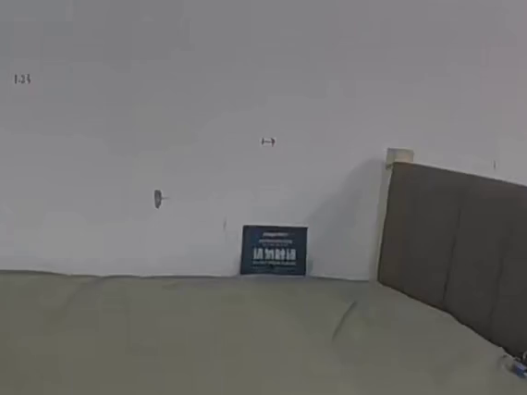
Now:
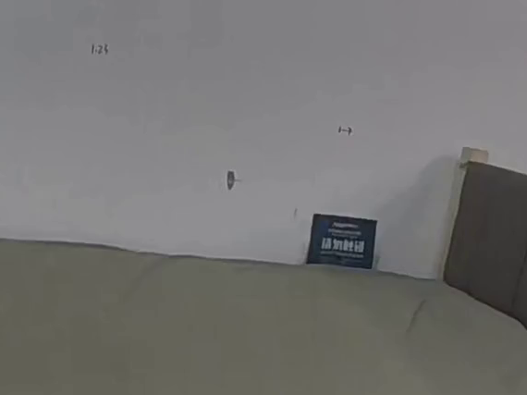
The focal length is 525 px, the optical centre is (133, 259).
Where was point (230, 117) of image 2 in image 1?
[155, 137]
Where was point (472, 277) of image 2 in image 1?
[404, 275]
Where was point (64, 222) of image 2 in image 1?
[0, 250]
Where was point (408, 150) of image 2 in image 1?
[334, 156]
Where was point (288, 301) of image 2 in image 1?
[223, 311]
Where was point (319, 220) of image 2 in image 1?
[249, 231]
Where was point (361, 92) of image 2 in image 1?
[284, 103]
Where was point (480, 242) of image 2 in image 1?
[410, 240]
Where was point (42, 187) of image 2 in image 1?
out of view
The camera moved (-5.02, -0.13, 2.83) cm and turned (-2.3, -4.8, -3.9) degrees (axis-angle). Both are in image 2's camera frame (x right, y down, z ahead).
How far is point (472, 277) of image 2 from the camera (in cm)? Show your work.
In image 1: (404, 275)
Lens distortion: too large to triangulate
Depth ≈ 102.6 cm
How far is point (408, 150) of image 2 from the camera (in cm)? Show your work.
In image 1: (334, 156)
Lens distortion: too large to triangulate
Depth ≈ 119.7 cm
